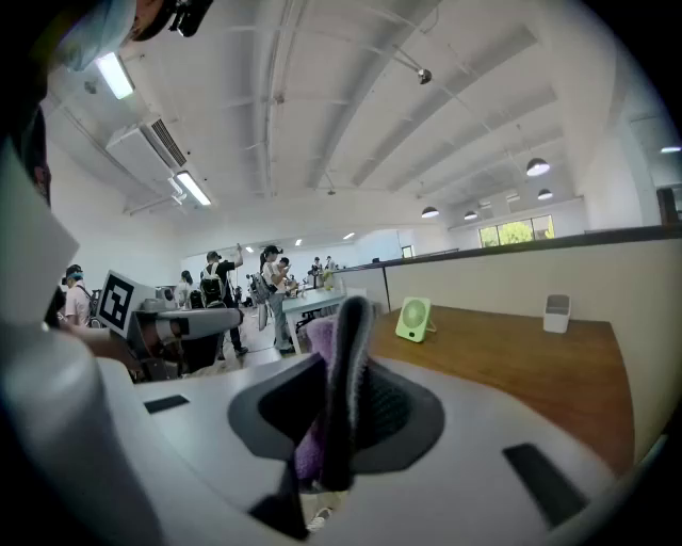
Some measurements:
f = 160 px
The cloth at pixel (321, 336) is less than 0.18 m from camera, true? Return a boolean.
True

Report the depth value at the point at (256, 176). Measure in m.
Approximately 3.11 m.

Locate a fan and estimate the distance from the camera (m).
(415, 319), 0.57 m

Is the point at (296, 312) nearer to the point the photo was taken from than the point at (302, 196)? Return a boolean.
True

